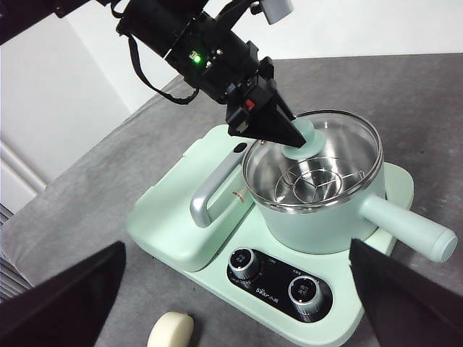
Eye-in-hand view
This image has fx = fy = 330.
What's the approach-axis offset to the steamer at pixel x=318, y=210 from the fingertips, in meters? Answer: About 0.184 m
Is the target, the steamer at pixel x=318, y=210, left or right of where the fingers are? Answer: Right
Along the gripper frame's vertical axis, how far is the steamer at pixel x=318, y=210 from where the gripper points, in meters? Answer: 0.081 m down
